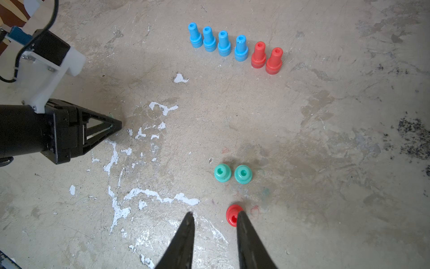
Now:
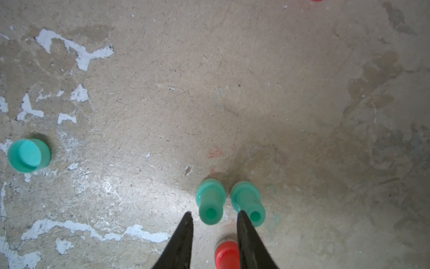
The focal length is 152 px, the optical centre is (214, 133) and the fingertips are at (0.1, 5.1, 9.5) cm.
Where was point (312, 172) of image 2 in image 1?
[287, 161]
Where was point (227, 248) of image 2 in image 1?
[235, 212]
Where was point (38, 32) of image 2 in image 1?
[150, 103]
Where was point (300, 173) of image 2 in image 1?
[279, 161]
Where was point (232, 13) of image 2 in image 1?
[231, 85]
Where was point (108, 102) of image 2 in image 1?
[174, 128]
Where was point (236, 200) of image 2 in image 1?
[238, 178]
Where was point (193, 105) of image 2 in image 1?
[213, 126]
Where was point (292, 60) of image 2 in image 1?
[264, 101]
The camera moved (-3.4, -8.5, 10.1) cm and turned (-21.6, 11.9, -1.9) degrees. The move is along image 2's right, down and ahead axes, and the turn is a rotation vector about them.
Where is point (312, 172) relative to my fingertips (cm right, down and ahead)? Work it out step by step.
Same point in image 1: (287, 161)
Lens distortion: small
With the camera's turn undone = (287, 161) rotated by (21.6, -11.9, 1.9) degrees = (251, 105)
Parallax in y = 105 - 172 = -67 px
Pixels from centre = 105 - 133 = -28 px
Depth = (focal length * move down - pixels from centre * move ahead) / parallax = (152 * (-8.5) - (-28) * 10.1) / (-67) = (-1292 - (-282.8)) / (-67) = -1009.2 / (-67) = 15.1 cm
Right of the camera: about 9.8 cm
Down from the camera: about 3.6 cm
From the fingertips = (right, down, depth) - fingertips = (9.8, 3.6, 15.1) - (0.1, 5.1, 9.5) = (9.7, -1.5, 5.6) cm
Between the fingers? no
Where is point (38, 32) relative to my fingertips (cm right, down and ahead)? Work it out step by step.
Same point in image 1: (150, 103)
Lens distortion: small
With the camera's turn undone = (150, 103) rotated by (21.6, -11.9, 1.9) degrees = (94, 22)
Parallax in x = 94 - 38 = 56 px
Pixels from centre = 94 - 214 = -120 px
Depth = (focal length * move right - pixels from centre * move ahead) / parallax = (152 * (-3.4) - (-120) * 10.1) / 56 = (-516.8 - (-1212)) / 56 = 695.2 / 56 = 12.4 cm
Right of the camera: about -14.4 cm
Down from the camera: about -7.8 cm
From the fingertips = (right, down, depth) - fingertips = (-14.4, -7.8, 12.4) - (0.1, 5.1, 9.5) = (-14.5, -12.9, 2.9) cm
Between the fingers? no
